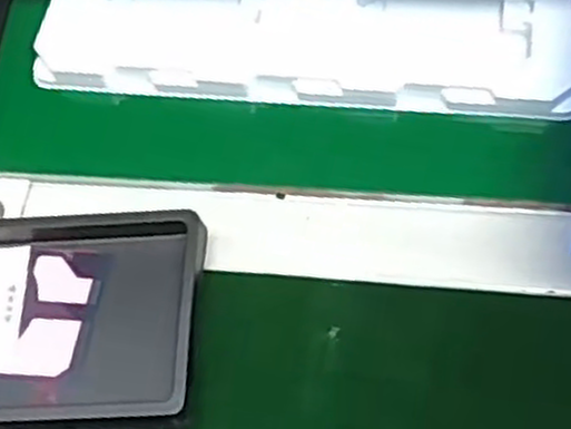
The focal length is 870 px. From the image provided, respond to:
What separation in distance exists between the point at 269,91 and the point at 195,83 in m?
0.038

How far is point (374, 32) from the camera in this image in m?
0.442

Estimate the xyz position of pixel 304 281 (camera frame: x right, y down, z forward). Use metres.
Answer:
(0.009, 0.029, 0.381)

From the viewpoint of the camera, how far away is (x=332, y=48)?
0.438m

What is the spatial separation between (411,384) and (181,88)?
0.191 metres

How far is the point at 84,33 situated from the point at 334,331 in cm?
21.6

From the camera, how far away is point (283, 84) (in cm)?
43.5

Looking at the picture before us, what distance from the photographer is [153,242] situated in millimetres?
376

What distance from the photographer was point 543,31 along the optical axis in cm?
43.0

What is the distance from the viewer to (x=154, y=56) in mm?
452

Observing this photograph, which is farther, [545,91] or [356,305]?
[545,91]

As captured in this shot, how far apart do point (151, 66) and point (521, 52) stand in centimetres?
18.6

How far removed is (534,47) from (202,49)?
0.169 metres

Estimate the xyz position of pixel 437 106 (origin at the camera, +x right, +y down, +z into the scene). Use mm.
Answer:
(76, -53, 426)

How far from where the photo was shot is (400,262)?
37.8cm

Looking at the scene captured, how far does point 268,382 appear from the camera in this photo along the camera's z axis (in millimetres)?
362

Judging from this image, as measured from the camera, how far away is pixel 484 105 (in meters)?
0.418

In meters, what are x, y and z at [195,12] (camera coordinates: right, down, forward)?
(-0.048, -0.108, 0.472)

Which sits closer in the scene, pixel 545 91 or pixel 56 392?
pixel 56 392

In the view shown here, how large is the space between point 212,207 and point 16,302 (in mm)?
94
